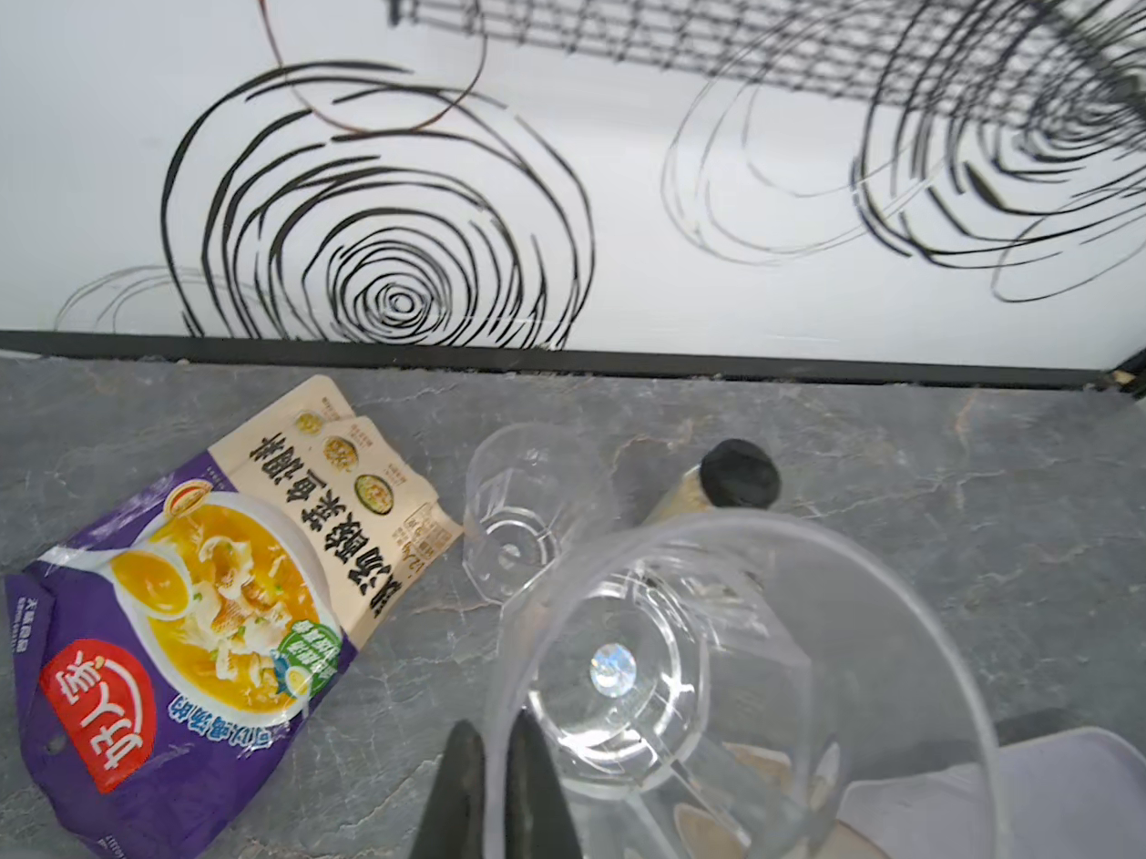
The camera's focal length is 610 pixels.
Teleop here, how wide is the snack packet so I can set the jaws? Tell me briefly. Probably around 6.3 in.
What's the range from the camera to the snack packet? Answer in a sentence. It's about 13.2 in away.
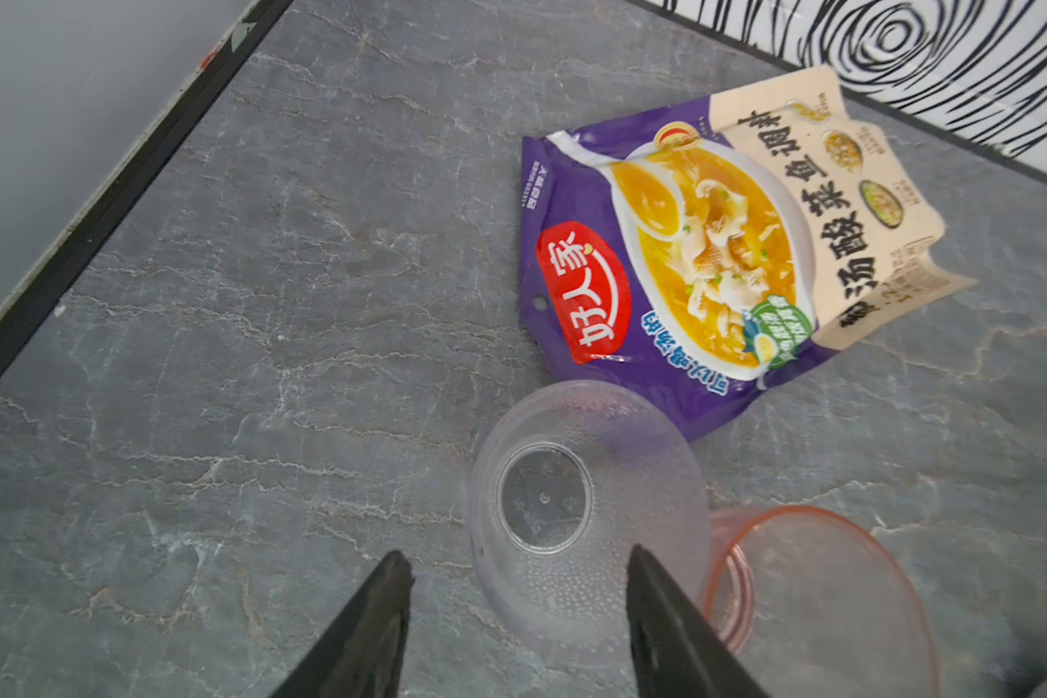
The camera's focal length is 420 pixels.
Teleop here, how wide is the soup packet so I can set the jaws? Tell me briefly. Probably around 6.3 in.
What's the range from the camera to the soup packet? Answer in a sentence. It's about 9.0 in away.
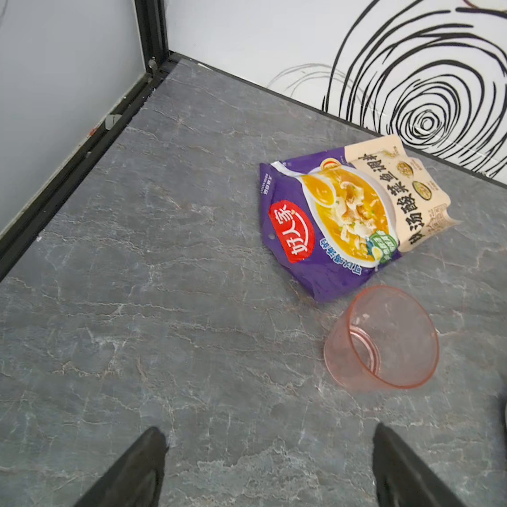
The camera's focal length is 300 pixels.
What's the range from the camera to the soup packet? Answer in a sentence. It's about 13.8 in away.
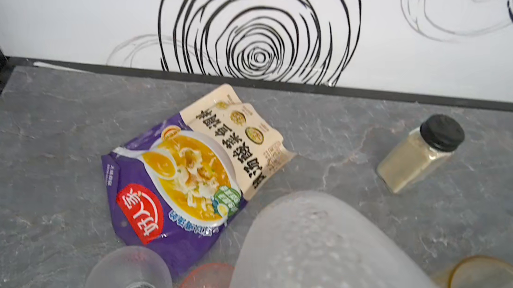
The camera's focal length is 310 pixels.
What's the range from the camera to the soup packet? Answer in a sentence. It's about 15.5 in away.
